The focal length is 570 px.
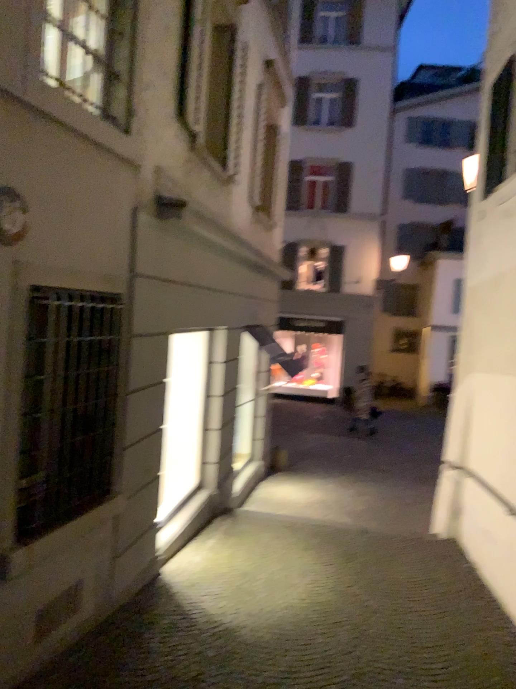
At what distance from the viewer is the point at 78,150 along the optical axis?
11.1 ft

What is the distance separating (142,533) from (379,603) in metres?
2.05

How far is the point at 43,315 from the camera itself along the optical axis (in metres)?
3.10

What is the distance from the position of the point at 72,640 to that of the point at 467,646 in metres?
2.78

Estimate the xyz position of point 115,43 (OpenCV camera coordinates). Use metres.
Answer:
(-0.96, -1.99, 3.88)

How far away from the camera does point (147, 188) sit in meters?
4.32

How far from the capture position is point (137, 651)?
369cm

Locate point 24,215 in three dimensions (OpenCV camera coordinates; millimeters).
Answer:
(-1180, -616, 2904)

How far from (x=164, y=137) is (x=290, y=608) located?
387 cm

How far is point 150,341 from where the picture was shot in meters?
4.67

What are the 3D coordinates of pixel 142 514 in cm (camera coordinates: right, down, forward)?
(-95, 147, 475)

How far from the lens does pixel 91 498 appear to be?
3.83m

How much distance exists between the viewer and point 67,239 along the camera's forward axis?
10.9ft

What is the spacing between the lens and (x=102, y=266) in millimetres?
3764

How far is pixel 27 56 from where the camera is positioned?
2.85m

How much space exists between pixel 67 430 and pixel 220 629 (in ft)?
5.97
